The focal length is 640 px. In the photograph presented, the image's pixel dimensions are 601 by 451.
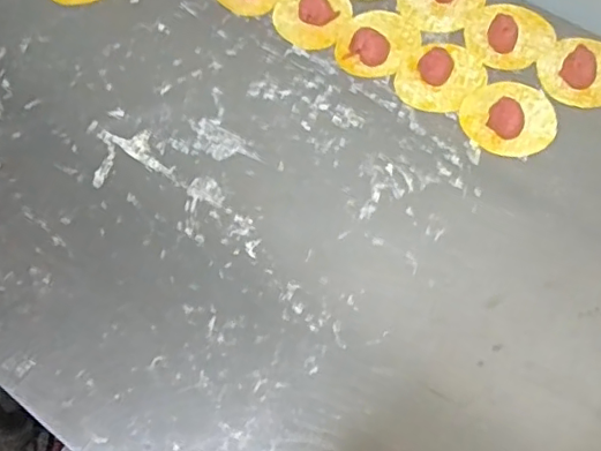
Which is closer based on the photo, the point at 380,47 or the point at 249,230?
the point at 249,230

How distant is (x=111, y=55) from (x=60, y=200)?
0.169 meters

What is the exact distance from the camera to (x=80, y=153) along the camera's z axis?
0.630 metres

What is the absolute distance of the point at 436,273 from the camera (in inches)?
21.37

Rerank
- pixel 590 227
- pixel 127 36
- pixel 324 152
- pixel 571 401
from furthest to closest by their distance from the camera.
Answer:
pixel 127 36
pixel 324 152
pixel 590 227
pixel 571 401

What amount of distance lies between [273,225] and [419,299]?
0.480 ft

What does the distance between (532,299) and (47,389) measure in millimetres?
405

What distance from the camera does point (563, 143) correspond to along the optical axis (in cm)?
58.8

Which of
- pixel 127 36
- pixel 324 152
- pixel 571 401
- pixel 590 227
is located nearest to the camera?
pixel 571 401

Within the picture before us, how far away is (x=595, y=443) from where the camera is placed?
1.557 ft

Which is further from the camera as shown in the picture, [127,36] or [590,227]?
[127,36]

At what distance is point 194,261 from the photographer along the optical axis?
573mm

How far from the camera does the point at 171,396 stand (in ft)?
1.711

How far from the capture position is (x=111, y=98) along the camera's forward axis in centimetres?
66.0

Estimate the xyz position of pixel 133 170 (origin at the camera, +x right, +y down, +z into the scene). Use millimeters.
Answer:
(-157, -52, 621)

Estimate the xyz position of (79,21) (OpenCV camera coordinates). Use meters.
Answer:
(-0.233, -0.215, 0.709)

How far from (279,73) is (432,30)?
6.40 inches

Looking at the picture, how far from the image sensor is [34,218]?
60.9 centimetres

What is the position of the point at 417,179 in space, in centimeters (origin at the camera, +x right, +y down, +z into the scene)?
(10.7, -4.2, 58.7)

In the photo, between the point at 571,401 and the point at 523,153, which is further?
the point at 523,153

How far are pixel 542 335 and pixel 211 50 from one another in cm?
42.7

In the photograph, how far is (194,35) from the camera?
68.7 cm

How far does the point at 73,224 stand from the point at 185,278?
120 millimetres
